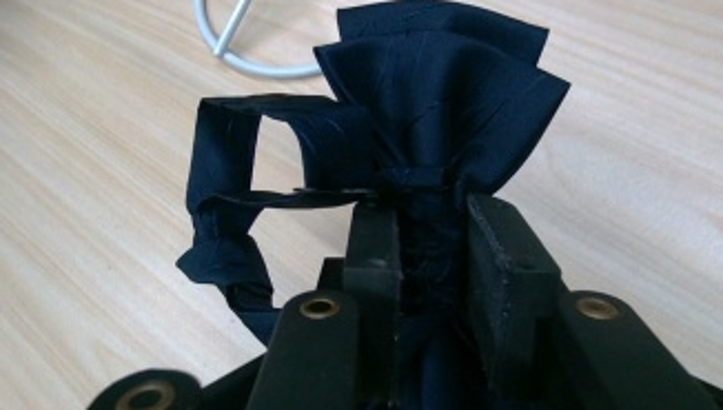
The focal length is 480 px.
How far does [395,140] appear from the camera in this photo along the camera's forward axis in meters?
0.113

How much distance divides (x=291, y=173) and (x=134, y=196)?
88 millimetres

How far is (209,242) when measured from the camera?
12.8 cm

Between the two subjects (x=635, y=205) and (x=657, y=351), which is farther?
(x=635, y=205)

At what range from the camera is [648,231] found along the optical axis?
184 mm

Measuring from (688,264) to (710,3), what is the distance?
118mm

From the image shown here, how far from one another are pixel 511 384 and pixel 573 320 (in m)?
0.017

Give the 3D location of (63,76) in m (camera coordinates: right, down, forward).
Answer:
(-0.179, -0.078, 0.300)

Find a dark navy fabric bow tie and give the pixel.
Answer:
(442, 80)

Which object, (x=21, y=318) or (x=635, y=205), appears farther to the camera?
(x=21, y=318)

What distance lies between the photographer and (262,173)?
0.240 m

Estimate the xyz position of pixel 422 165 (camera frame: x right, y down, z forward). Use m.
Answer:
(0.014, -0.009, 0.108)

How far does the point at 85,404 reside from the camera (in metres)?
0.231

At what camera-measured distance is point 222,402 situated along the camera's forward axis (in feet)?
0.214

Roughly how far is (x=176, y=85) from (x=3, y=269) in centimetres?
13.5

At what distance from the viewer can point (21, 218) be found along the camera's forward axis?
276 mm

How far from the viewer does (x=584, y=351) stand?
0.199 feet

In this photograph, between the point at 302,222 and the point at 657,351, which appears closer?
the point at 657,351
